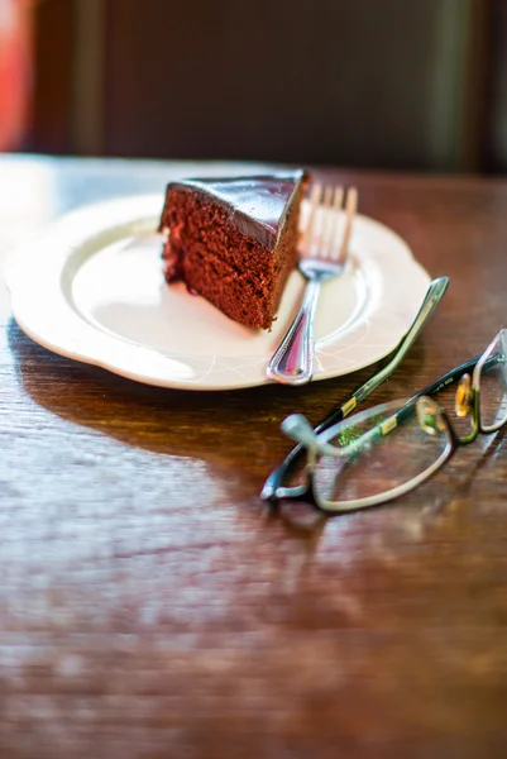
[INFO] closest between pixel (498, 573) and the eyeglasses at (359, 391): Pixel (498, 573)
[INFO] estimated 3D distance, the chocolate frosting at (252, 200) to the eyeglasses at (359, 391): 117 mm
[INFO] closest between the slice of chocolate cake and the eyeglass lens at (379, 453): The eyeglass lens
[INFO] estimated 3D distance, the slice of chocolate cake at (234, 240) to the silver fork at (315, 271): 55 mm
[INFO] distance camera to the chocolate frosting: 576 mm
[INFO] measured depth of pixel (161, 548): 441 mm
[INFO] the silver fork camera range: 615 mm
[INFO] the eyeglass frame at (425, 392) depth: 520 mm
